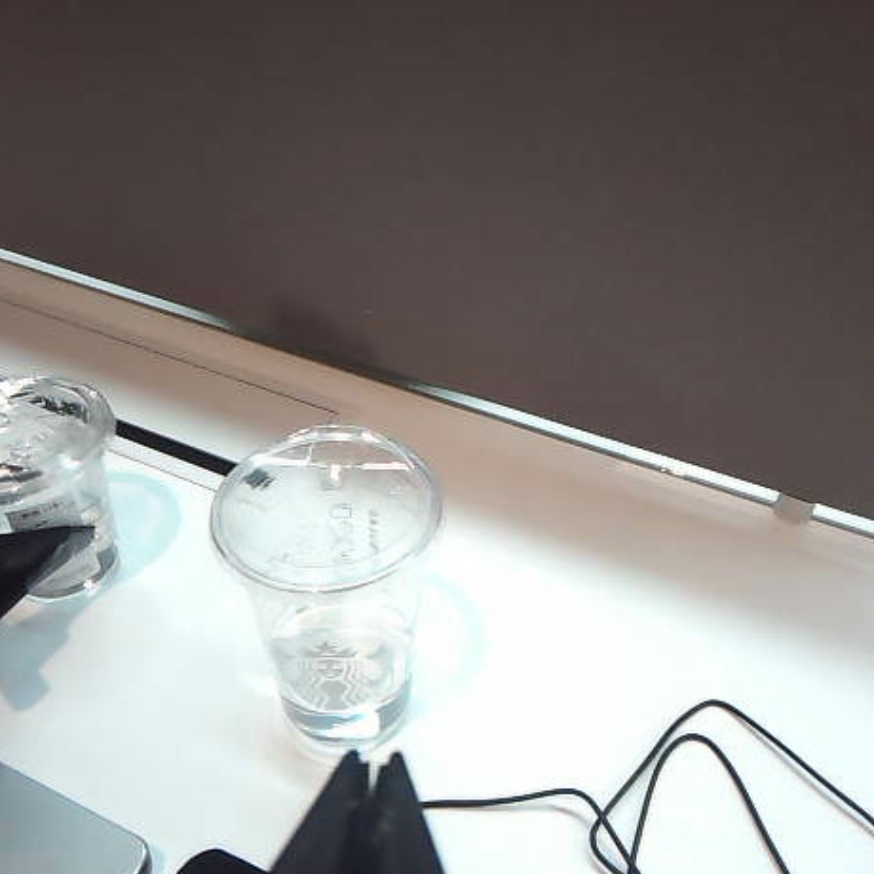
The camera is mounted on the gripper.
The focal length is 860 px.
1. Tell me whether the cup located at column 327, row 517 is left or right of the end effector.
Left.
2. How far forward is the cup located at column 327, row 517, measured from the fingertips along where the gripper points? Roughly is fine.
About 23 cm.
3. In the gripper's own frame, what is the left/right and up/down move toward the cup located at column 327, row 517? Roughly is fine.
Left 5 cm and down 13 cm.
